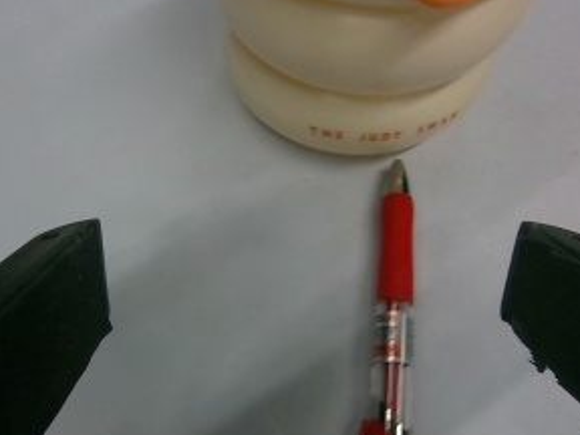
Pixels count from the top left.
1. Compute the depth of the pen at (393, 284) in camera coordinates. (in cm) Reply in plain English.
Looking through the camera, the pen at (393, 284) is about 14.2 centimetres away.
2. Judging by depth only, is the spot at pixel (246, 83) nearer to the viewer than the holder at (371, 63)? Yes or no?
no
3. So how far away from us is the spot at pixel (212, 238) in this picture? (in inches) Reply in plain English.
Measured from the camera, the spot at pixel (212, 238) is 6.2 inches away.
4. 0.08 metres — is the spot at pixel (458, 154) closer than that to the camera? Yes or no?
no
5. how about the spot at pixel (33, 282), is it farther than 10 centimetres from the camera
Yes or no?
no
